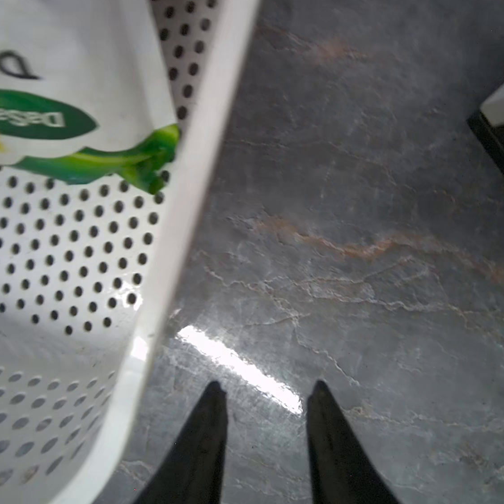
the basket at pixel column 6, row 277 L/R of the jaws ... left
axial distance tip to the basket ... 8.7 cm
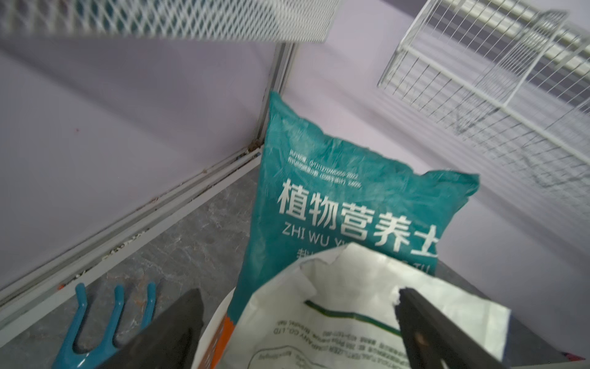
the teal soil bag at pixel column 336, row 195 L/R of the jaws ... right
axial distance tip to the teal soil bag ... 9.4 cm
